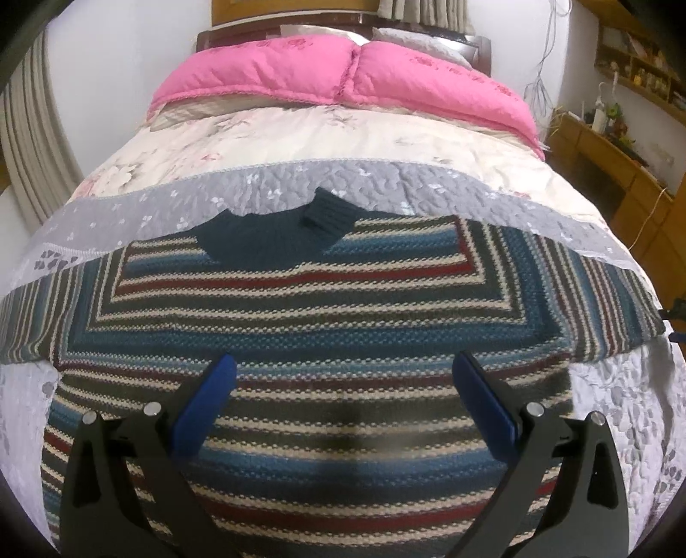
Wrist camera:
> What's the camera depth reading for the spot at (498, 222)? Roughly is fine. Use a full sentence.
The spot at (498, 222) lies at roughly 28 cm from the camera.
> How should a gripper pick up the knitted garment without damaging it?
Pinch a fold of the fabric gently and lift slowly so the knit doesn't snag or stretch.
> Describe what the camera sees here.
A striped knit sweater is spread out on a bed with its sleeves stretched to either side, and two dark gripper fingers with blue pads reach in from the bottom. The bed has a grey patterned cover, cream floral bedding and bright pink bedding near the headboard. Curtains hang in the room, and wooden furniture with various items stands on the right.
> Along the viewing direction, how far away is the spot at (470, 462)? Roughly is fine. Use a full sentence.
Along the camera's viewing axis, the spot at (470, 462) is 13 cm out.
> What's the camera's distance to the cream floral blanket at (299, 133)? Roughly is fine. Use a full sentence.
By my estimate, the cream floral blanket at (299, 133) is 46 cm from the camera.
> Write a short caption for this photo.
Striped sweater laid out on a bed
